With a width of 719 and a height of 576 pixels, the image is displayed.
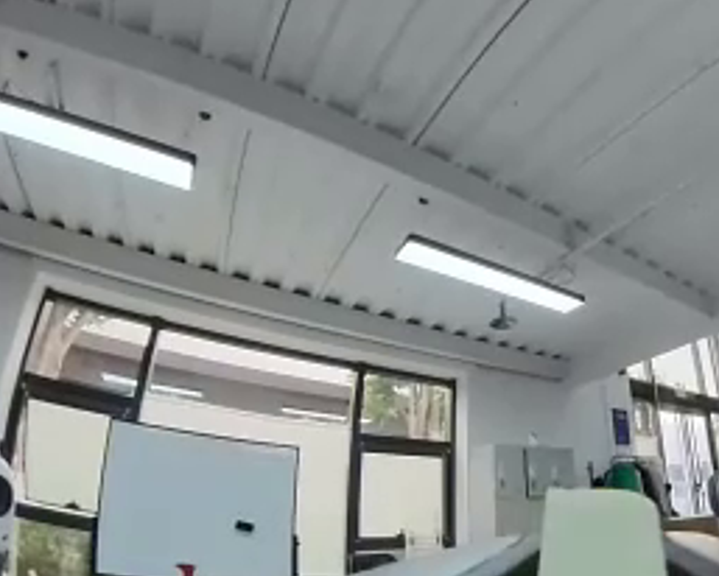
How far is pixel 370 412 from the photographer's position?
3841 mm

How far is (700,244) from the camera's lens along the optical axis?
7.001ft

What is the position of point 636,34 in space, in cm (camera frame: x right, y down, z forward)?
(92.5, -102.5, 126.5)

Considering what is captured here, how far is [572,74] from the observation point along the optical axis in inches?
59.43

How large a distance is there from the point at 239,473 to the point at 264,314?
123.8 centimetres

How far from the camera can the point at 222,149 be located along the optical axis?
237.6 centimetres

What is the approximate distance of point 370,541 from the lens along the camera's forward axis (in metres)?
3.310

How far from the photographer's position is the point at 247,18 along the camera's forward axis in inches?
66.68

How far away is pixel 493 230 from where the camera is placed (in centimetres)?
251.6

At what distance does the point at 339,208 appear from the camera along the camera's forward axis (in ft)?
8.642

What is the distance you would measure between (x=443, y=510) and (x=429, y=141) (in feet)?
10.307

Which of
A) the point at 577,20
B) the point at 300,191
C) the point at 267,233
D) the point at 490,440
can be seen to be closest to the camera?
the point at 577,20

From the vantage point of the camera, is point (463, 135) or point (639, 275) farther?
point (639, 275)

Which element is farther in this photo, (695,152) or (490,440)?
(490,440)

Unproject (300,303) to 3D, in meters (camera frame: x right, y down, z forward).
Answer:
(-0.466, 0.119, 3.651)

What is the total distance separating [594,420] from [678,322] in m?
1.872

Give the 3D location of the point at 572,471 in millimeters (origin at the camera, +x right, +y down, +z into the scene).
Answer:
(1792, 1694, 3278)

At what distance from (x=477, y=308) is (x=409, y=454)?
146.1 centimetres

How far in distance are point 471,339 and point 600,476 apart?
210.3cm

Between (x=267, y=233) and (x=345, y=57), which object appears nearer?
(x=345, y=57)

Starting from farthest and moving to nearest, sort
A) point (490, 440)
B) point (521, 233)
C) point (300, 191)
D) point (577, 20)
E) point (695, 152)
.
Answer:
1. point (490, 440)
2. point (300, 191)
3. point (521, 233)
4. point (695, 152)
5. point (577, 20)

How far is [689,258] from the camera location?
7.478 feet

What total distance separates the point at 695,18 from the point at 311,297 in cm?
319.7
